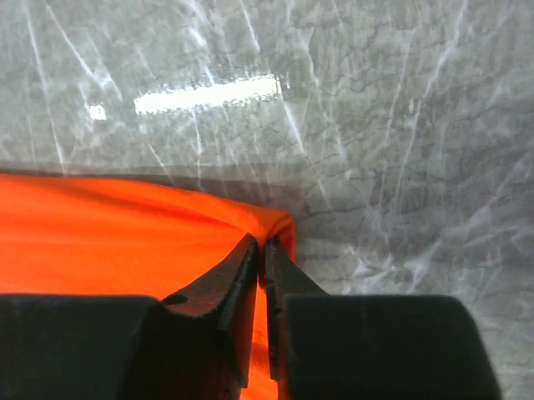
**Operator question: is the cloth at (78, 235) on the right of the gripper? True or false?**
False

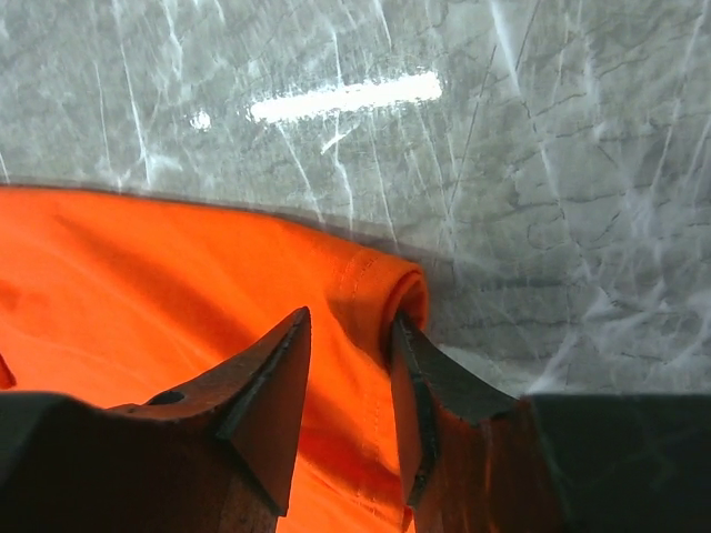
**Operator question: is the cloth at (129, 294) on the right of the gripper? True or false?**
False

